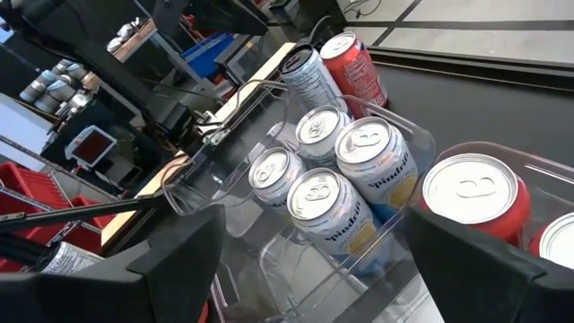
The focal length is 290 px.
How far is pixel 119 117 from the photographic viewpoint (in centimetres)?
256.1

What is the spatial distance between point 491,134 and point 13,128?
424.5cm

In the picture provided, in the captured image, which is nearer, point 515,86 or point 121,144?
point 515,86

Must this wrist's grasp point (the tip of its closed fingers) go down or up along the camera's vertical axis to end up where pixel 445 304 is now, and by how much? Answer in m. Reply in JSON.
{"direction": "down", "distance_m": 0.022}

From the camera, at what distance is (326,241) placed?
0.262 meters

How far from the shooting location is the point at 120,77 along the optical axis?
0.522 m

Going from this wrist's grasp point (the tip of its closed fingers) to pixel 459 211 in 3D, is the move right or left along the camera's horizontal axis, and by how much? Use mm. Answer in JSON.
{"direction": "right", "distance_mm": 99}

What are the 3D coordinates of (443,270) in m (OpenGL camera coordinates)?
(0.045, -0.031, -0.083)

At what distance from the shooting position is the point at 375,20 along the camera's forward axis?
7.862ft

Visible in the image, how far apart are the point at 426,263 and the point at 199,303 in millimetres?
71

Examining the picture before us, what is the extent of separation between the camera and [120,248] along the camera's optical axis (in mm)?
650

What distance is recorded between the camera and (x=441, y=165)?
0.210 m

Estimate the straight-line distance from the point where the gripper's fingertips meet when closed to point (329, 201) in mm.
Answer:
144

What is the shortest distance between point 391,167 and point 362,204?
43mm

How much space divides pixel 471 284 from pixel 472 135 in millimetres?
341

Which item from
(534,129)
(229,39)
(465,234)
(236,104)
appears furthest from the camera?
(229,39)

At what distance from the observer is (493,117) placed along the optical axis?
1.163 feet

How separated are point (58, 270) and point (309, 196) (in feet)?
1.451

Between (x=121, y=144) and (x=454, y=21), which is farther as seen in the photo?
(x=121, y=144)

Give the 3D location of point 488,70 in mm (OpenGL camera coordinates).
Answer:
(270, 125, -387)

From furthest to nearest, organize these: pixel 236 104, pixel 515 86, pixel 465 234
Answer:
1. pixel 236 104
2. pixel 515 86
3. pixel 465 234

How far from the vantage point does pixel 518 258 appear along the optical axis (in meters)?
0.065

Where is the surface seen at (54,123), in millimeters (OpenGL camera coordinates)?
(-2127, 361, -2604)

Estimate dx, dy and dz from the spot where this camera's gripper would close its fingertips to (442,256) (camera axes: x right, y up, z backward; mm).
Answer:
(34, -8, 26)

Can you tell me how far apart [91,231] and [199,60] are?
1.794 metres

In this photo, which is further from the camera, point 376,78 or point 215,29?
point 376,78

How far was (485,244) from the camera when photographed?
0.237ft
